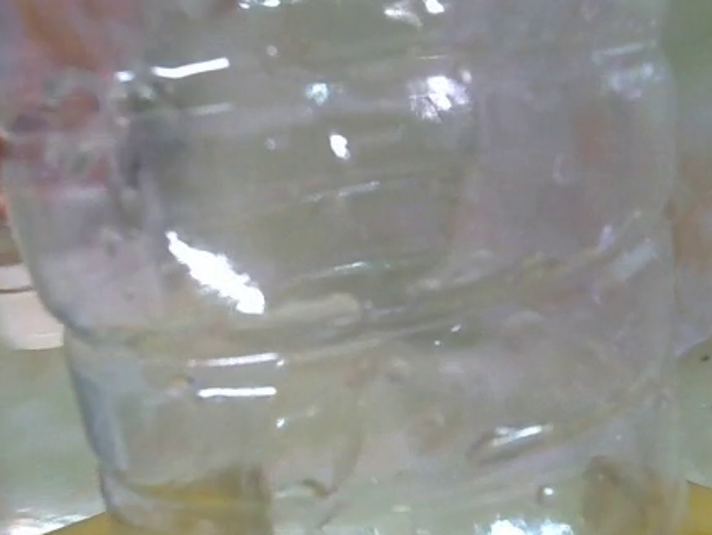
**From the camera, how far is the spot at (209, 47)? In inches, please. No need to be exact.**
6 in

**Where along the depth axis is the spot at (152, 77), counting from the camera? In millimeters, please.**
165 mm

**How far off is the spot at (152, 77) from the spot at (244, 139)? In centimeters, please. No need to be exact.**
3 cm

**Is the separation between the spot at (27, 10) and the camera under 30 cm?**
yep

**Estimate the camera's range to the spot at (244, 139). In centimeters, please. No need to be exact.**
16 cm

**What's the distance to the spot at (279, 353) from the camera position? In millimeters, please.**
159 mm

